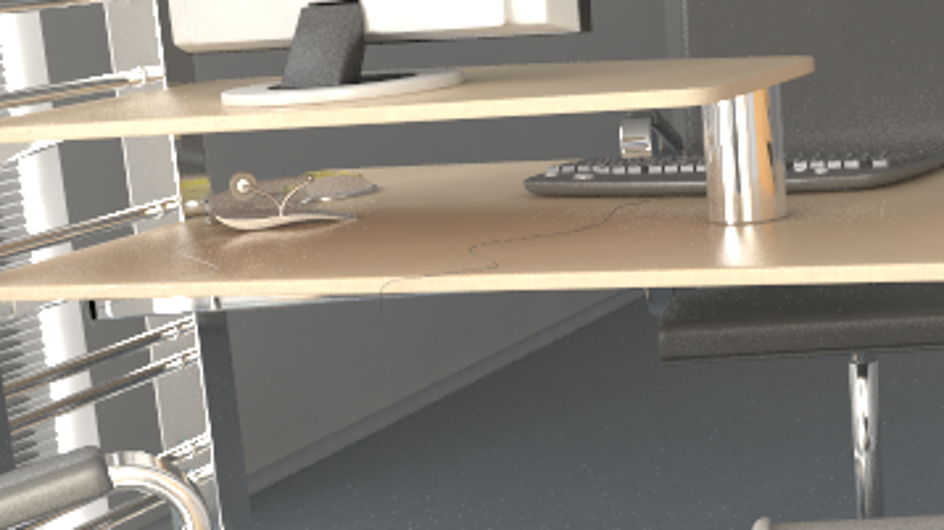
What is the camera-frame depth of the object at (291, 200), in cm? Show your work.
Opposite edges: (208, 198), (376, 194)
True span across the view ≈ 19.1 cm
Span in the image = √((376 − 208)² + (198 − 194)²) = 168 px
Focal length ≈ 2340 px
Depth = focal length × true span ÷ span in the image = 2340 × 19.1 ÷ 168 = 266.0 cm
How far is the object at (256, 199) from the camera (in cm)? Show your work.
Opposite edges: (207, 215), (319, 216)
True span across the view ≈ 13.2 cm
Span in the image = √((319 − 207)² + (216 − 215)²) = 112 px
Depth = focal length × true span ÷ span in the image = 2340 × 13.2 ÷ 112 = 275.8 cm
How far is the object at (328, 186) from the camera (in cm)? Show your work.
Opposite edges: (288, 193), (378, 186)
True span across the view ≈ 11.4 cm
Span in the image = √((378 − 288)² + (193 − 186)²) = 90 px
Depth = focal length × true span ÷ span in the image = 2340 × 11.4 ÷ 90 = 296.4 cm
